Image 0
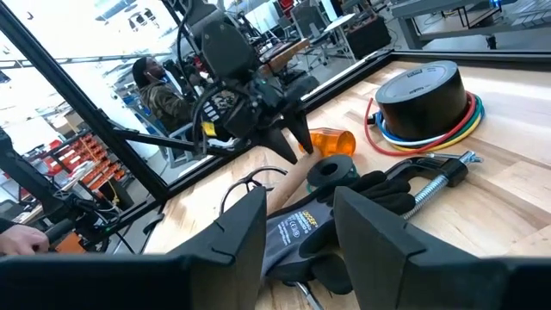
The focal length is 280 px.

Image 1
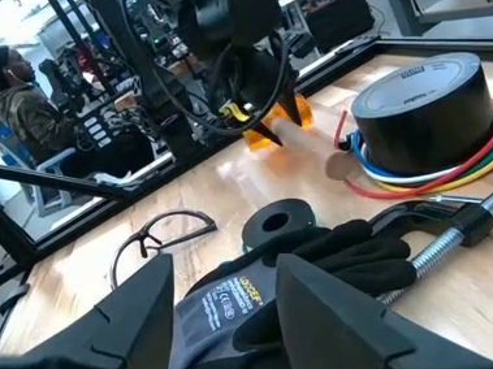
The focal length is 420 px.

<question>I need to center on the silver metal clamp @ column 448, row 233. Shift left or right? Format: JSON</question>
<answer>{"result": "right"}</answer>
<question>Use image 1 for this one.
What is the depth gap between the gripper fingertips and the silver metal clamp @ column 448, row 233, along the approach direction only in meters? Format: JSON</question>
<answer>{"result_m": 0.166}</answer>
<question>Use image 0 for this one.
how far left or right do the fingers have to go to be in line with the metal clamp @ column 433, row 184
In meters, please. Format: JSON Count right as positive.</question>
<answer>{"right_m": 0.155}</answer>
